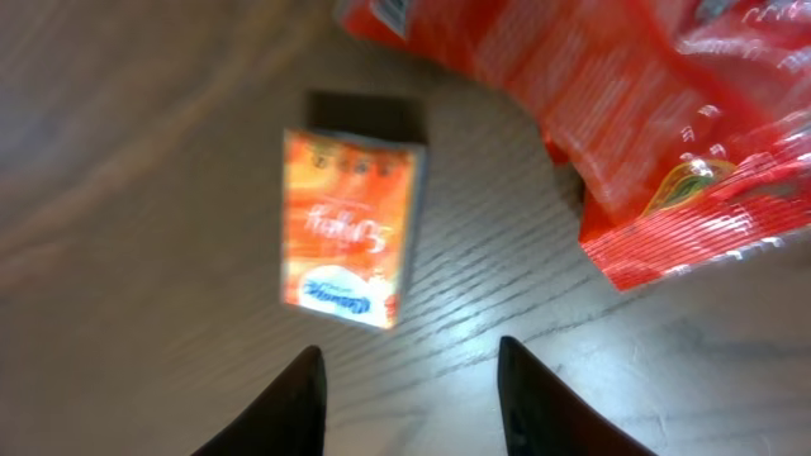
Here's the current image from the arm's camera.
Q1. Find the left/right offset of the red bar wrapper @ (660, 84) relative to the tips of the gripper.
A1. 0.067 m right

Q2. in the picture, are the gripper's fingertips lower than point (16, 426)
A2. no

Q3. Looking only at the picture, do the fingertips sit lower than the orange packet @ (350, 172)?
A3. yes

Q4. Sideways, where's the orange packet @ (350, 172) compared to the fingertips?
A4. 0.019 m left

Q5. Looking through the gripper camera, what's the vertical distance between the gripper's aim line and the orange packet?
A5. 0.026 m up

